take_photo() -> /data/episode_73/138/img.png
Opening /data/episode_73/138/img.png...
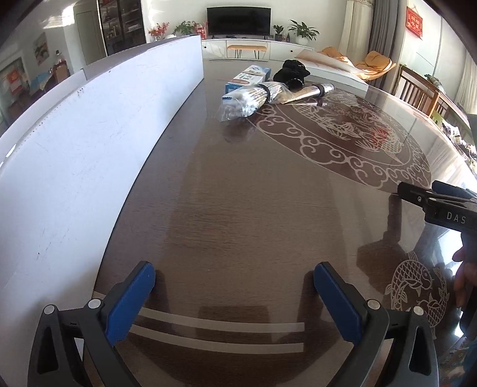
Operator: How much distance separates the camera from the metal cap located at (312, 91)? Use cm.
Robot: roughly 26.8 cm
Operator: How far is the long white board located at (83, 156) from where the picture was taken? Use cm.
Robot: roughly 8.6 cm
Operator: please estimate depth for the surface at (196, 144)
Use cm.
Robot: roughly 18.6 cm
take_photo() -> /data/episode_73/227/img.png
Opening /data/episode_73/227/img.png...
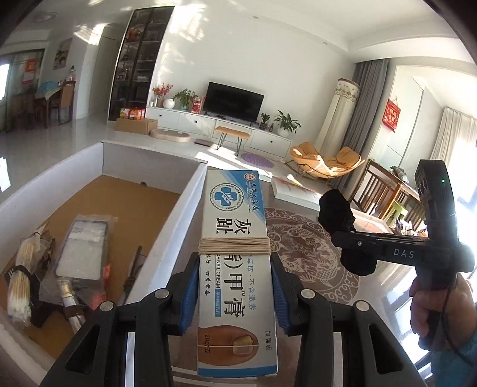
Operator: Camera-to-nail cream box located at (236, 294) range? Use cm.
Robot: roughly 9.2 cm
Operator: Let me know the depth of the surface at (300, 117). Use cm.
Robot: roughly 279.2 cm
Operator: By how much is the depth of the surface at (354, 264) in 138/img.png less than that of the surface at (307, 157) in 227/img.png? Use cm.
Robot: 192.0 cm
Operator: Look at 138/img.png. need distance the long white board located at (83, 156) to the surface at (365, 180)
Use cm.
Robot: roughly 23.5 cm
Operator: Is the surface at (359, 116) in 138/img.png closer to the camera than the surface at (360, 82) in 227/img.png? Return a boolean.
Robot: true
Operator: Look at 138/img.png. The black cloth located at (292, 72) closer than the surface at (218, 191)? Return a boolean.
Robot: false
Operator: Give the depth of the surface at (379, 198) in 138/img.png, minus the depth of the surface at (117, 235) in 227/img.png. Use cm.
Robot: -14.4 cm
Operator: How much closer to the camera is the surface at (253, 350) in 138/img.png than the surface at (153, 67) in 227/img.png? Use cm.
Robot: 224.5 cm
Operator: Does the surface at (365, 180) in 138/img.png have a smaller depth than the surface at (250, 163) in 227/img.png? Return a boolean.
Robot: true
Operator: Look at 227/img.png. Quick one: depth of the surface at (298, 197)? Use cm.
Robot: roughly 60.7 cm
